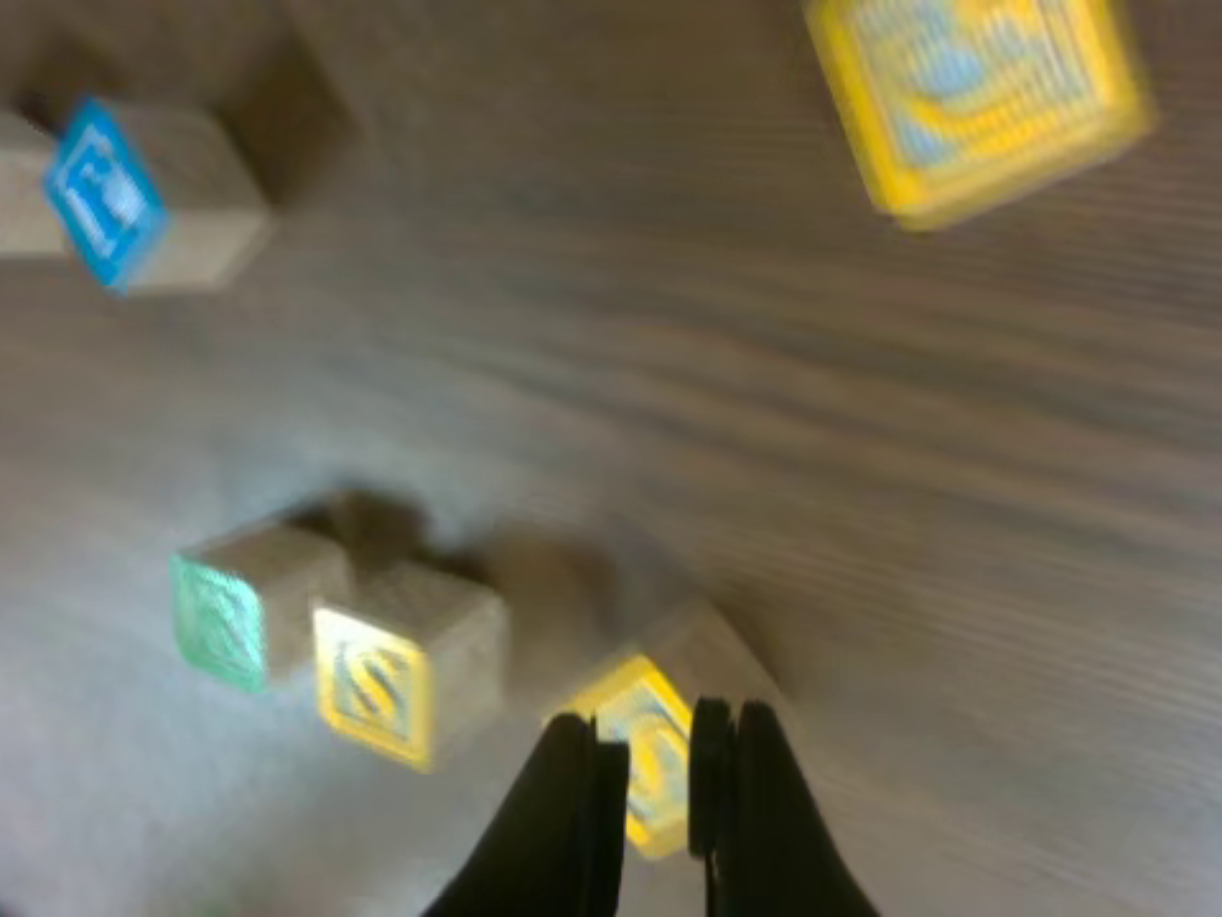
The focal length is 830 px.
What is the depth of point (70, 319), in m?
0.249
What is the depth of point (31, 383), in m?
0.266
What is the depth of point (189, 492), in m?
0.243
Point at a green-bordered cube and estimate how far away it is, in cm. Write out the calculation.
Position in the image: (250, 576)
Opposite edges: (258, 528), (266, 686)
Apparent size = sqrt((266 - 258)^2 + (686 - 528)^2) = 158 px
True size ≈ 4.0 cm
Depth = focal length * true size / apparent size = 830 * 4.0 / 158 = 21.0 cm
